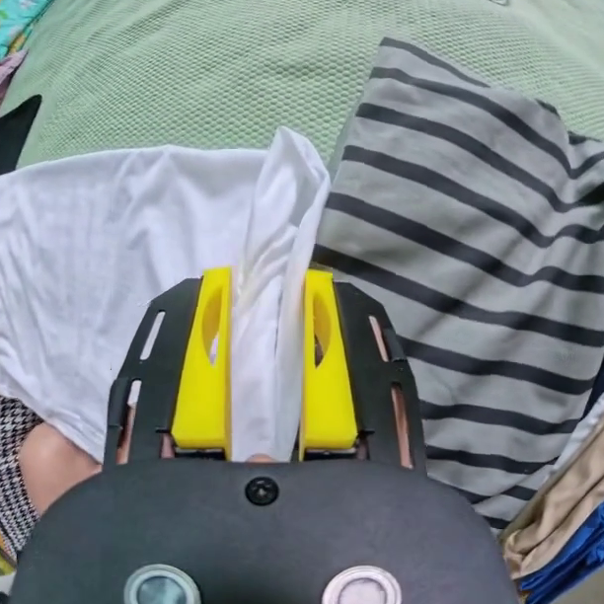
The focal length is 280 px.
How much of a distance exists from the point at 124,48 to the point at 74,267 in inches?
10.58

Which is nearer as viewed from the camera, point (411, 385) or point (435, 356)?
point (411, 385)

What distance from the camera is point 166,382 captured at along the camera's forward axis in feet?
0.226

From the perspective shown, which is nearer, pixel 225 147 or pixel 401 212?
pixel 401 212

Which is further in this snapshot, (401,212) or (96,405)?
(96,405)

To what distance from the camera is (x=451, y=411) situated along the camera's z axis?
15.0 centimetres

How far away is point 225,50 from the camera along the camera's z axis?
0.184 m

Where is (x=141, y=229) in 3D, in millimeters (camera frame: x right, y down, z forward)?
(-139, -62, 208)

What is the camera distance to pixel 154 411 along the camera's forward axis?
6.3cm

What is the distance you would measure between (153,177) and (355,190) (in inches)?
6.91

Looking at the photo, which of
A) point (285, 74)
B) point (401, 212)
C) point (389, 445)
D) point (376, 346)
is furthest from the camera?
point (285, 74)

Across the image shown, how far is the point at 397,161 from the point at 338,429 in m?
0.140

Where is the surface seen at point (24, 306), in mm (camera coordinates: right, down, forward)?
(-333, 13, 226)

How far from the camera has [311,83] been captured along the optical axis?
178 mm

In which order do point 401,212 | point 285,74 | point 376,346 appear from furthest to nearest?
1. point 285,74
2. point 401,212
3. point 376,346

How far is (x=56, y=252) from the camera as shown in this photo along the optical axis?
0.710 ft

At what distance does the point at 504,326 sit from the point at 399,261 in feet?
0.245

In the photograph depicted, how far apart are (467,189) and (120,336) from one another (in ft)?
0.956

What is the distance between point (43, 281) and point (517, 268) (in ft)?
1.404

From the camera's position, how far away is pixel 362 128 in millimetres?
143

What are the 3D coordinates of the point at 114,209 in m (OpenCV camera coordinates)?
(-0.172, -0.084, 0.209)

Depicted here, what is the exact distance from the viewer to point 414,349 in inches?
6.11

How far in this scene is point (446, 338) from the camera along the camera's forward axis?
0.152 meters
